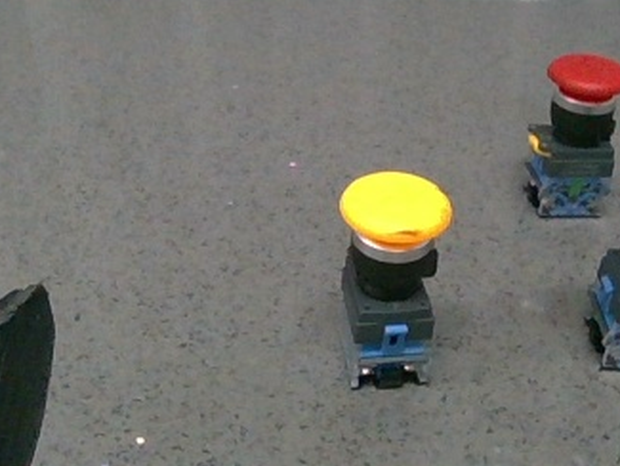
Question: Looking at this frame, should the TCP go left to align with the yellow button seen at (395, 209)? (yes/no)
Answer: no

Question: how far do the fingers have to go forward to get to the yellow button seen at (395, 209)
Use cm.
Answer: Estimated 13.7 cm.

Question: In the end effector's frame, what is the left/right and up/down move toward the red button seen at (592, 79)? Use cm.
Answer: In the gripper's frame, pointing the fingers straight at the red button seen at (592, 79) calls for a shift of 13.6 cm right and 8.2 cm down.

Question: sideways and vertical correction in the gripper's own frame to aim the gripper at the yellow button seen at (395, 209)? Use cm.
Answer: Move the gripper 3.0 cm right and 8.0 cm down.

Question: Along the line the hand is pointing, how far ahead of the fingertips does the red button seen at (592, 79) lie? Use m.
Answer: It's 0.244 m.

